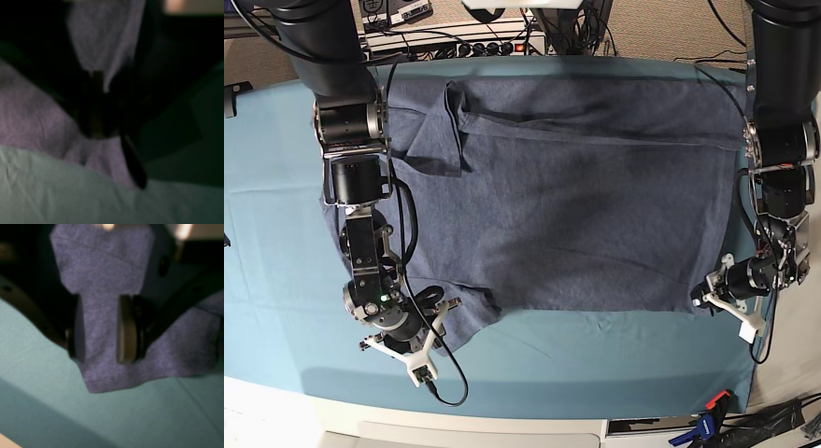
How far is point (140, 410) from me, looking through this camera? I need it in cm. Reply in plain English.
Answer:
I'd estimate 21.4 centimeters.
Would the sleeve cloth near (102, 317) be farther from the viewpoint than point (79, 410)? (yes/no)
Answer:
No.
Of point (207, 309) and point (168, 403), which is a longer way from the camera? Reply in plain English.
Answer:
That's point (168, 403).
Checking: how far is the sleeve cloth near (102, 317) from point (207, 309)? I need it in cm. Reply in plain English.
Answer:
About 11.0 centimeters.
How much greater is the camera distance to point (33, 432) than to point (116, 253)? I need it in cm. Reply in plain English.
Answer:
Point (33, 432) sits 7.5 centimeters further back.
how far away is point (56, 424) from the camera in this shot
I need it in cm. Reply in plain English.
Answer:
The depth is 25.0 centimeters.
